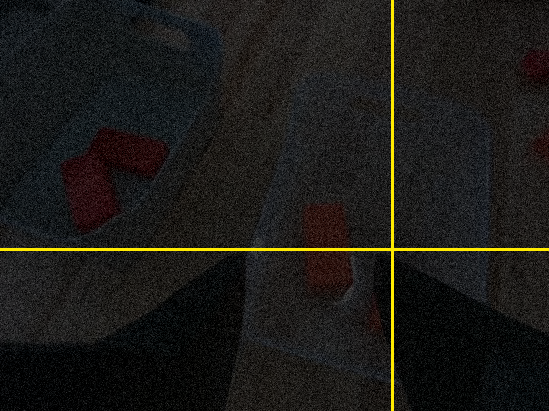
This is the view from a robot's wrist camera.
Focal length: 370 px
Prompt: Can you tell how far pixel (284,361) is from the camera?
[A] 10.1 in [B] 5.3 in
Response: [A] 10.1 in

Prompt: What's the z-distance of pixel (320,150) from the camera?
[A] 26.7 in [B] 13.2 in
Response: [B] 13.2 in

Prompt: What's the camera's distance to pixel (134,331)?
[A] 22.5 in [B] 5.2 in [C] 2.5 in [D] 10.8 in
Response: [C] 2.5 in

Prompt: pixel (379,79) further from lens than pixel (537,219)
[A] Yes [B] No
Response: [A] Yes

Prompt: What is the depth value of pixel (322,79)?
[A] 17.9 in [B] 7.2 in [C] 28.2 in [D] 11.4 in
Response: [D] 11.4 in

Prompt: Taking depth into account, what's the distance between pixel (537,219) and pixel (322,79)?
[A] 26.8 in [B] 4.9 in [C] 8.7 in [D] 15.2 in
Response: [C] 8.7 in

